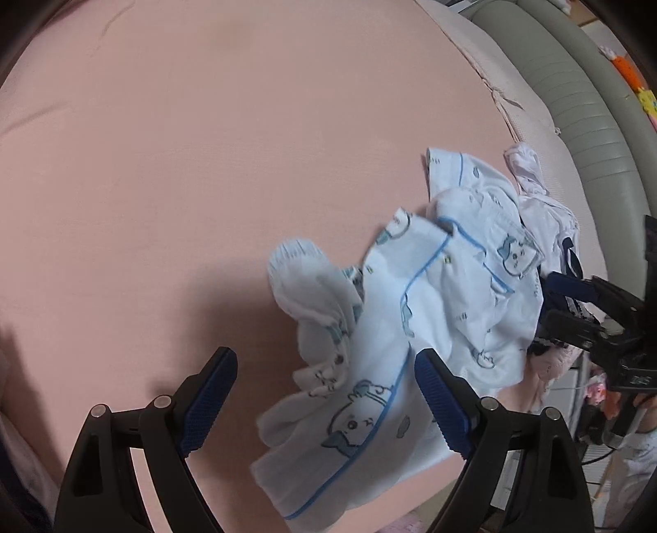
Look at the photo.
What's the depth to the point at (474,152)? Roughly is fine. Approximately 26 cm
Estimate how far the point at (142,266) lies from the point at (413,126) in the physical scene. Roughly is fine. Approximately 27 cm
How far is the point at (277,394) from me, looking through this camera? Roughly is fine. Approximately 14 cm
